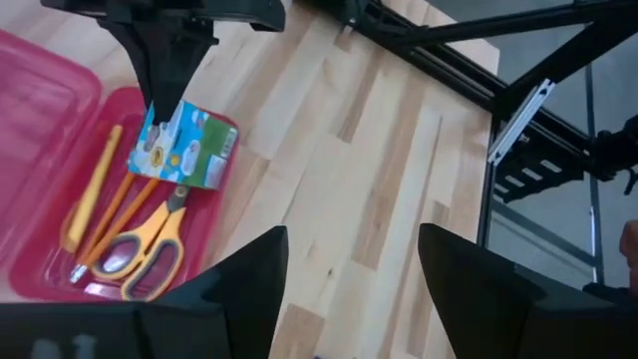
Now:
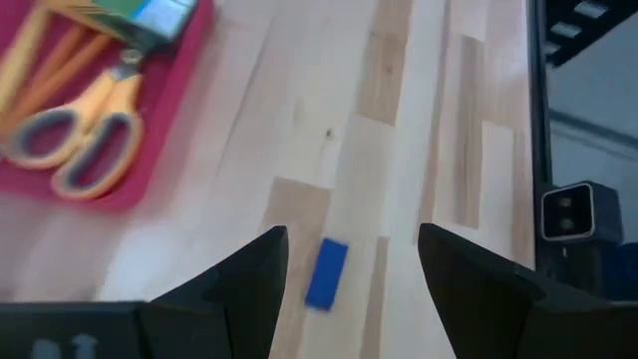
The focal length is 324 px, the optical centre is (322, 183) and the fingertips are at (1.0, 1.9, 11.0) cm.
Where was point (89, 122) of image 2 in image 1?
[148, 244]
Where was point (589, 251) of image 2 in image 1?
out of view
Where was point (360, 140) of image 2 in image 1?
[351, 280]
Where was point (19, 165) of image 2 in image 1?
[98, 275]
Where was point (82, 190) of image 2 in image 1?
[140, 298]
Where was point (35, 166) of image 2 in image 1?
[110, 277]
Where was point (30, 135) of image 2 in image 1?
[107, 252]
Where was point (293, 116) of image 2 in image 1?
[307, 254]
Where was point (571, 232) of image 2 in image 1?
out of view
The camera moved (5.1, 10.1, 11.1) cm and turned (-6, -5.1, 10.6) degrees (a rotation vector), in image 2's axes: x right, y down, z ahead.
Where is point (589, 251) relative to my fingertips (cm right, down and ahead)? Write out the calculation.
Same point in image 1: out of view, so can't triangulate
Depth ≈ 24.1 cm
Right of the camera ≈ 20.2 cm
Down from the camera ≈ 5.2 cm
Offset = (right, down, depth) − fingertips = (20.2, 5.2, 24.1) − (1.0, 1.9, 11.0) = (19.2, 3.3, 13.1) cm
Is that point where the fingertips would close? no
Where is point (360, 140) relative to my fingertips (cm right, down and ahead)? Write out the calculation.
Same point in image 1: (351, 280)
Lens distortion: small
Corrected for the turn = (351, 280) rotated by (6, 5.1, -10.6) degrees = (393, 236)
Disparity in y = 236 − 140 = 96 px
Pixels from centre = 236 − 183 = 53 px
Depth = (focal length × move down − pixels from centre × move ahead) / disparity = (324 × 10.1 − 53 × 11.1) / 96 = (3272.4 − 588.3) / 96 = 2684.1 / 96 = 28.0 cm
Right of the camera = (x − centre x) × depth / focal length = (360 − 322) × 28.0 / 324 = 3.3 cm
Down from the camera = (y − centre y) × depth / focal length = (140 − 183) × 28.0 / 324 = -3.7 cm
Offset = (right, down, depth) − fingertips = (3.3, -3.7, 28.0) − (1.0, 1.9, 11.0) = (2.3, -5.6, 17.0) cm
Is that point where the fingertips would close? no
